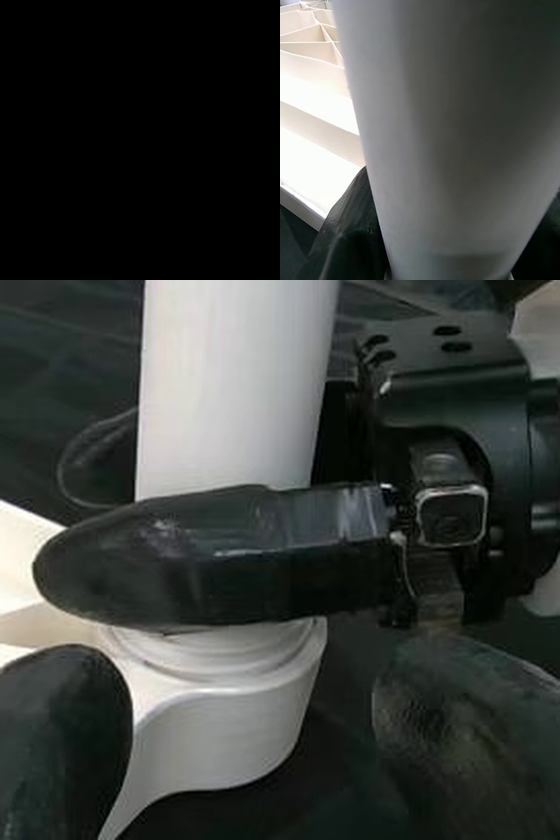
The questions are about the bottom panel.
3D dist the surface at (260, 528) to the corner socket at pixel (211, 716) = 5 cm.
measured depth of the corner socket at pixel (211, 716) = 18 cm.
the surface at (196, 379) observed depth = 15 cm.
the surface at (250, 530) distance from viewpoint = 14 cm.
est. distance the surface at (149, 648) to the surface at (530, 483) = 8 cm.
